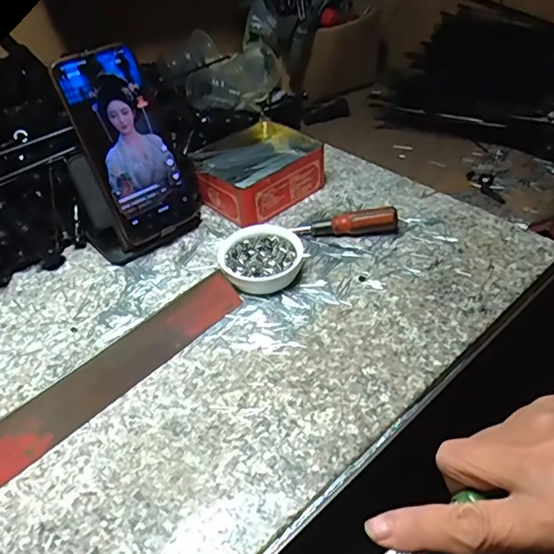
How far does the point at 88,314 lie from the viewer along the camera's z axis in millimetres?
441

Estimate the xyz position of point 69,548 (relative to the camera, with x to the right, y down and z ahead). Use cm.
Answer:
(-12.1, 15.7, 29.5)

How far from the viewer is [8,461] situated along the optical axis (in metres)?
0.33

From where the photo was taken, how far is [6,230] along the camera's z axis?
47.4 centimetres

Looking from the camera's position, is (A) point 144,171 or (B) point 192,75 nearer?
(A) point 144,171

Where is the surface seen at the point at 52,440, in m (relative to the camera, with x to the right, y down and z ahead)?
(-0.153, 0.111, 0.345)

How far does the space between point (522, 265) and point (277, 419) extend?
0.851ft

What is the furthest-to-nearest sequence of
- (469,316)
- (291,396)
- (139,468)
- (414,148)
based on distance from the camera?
1. (414,148)
2. (469,316)
3. (291,396)
4. (139,468)

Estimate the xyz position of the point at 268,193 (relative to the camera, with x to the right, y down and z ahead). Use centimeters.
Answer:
(-0.8, -8.3, 50.3)

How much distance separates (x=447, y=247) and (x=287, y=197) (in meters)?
0.17

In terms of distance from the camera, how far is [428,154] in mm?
669

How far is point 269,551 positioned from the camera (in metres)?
0.29

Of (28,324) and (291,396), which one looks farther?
(28,324)

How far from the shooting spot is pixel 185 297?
418mm

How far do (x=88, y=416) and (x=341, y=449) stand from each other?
0.585 feet

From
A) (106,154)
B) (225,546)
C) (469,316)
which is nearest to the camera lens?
(225,546)

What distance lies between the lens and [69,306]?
17.75 inches

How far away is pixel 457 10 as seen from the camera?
75.7 cm

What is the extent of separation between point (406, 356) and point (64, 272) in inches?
12.85

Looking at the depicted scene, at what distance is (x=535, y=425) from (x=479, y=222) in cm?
31.3

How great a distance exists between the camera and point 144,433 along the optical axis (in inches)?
13.73

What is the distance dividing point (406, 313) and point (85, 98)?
12.93 inches
